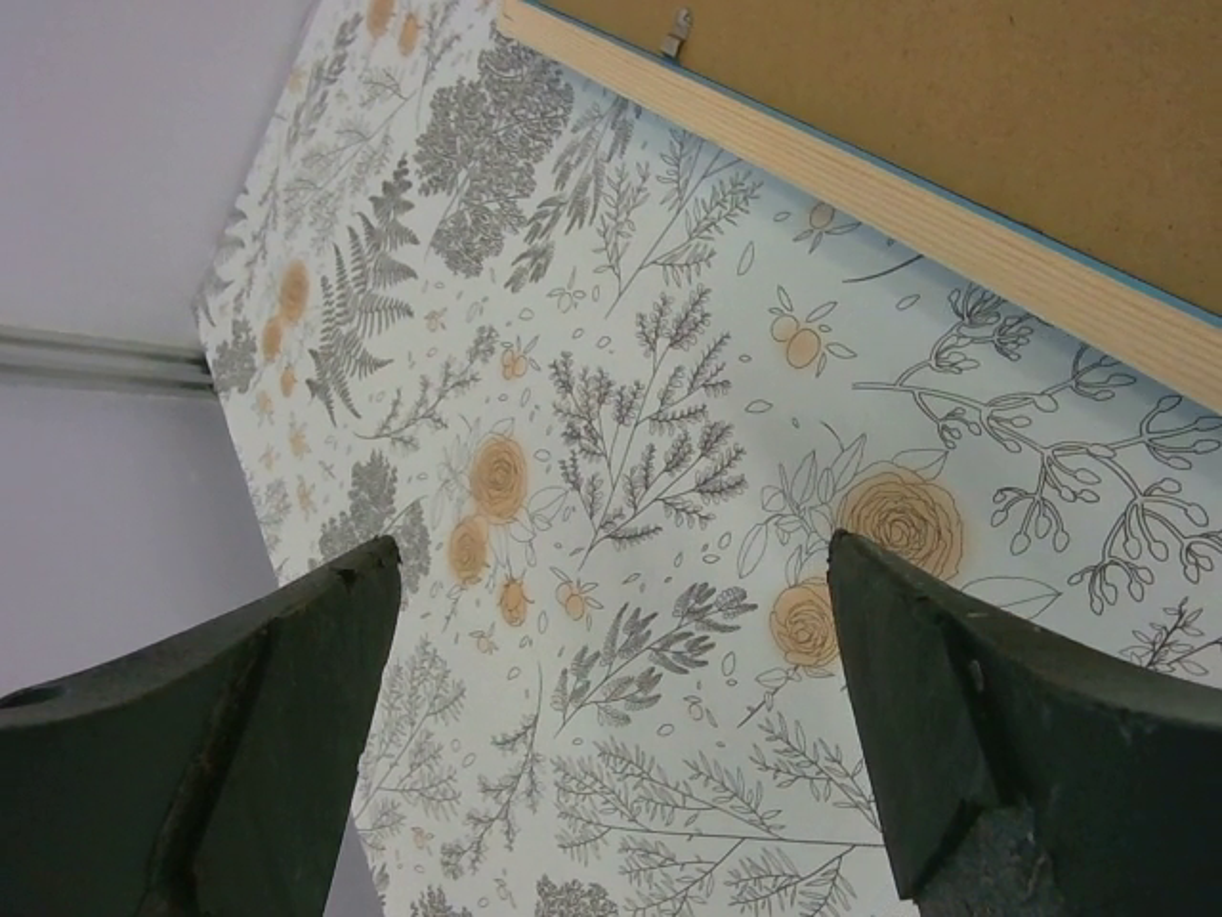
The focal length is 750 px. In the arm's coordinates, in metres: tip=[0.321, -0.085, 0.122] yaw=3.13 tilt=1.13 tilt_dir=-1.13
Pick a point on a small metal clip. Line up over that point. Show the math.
Small metal clip: at (676, 37)
Going straight down, the gripper lands at: (852, 547)
Offset right in the image ≈ -0.050 m
Offset up in the image ≈ 0.177 m
Image right, in the arm's axes = (cos(yaw), sin(yaw)) = (cos(3.13), sin(3.13)) = (-1.000, 0.012)
Image up, in the arm's axes = (-sin(yaw), cos(yaw)) = (-0.012, -1.000)
Move = offset right × image right + offset up × image up = -0.050 × (-1.000, 0.012) + 0.177 × (-0.012, -1.000) = (0.048, -0.178) m
New position = tip + move = (0.321, -0.085) + (0.048, -0.178) = (0.369, -0.263) m
Length of the move = √(0.048² + (-0.178)²) = 0.184 m
Lined up already (within 0.02 m)? 0.184 ≥ 0.02, so no
